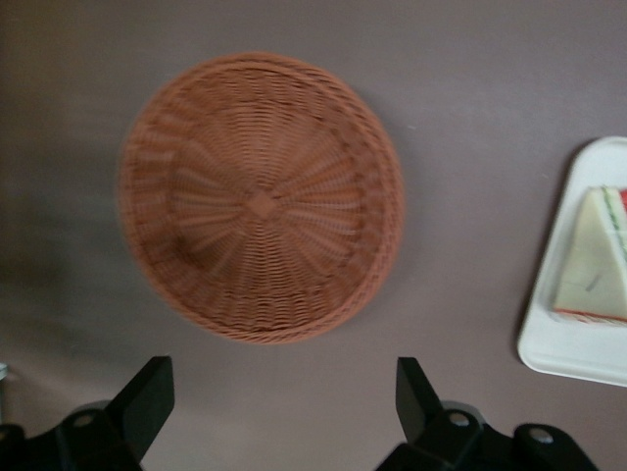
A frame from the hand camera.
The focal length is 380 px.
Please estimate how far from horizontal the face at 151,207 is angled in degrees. About 58 degrees.
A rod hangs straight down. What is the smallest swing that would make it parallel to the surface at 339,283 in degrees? About 32 degrees.
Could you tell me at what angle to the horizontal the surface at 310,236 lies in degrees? About 3 degrees.
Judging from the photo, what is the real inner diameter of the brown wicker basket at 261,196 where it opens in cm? About 28 cm.
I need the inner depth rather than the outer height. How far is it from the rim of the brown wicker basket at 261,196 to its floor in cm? About 5 cm.
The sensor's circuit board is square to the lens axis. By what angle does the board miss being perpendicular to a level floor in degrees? About 74 degrees.
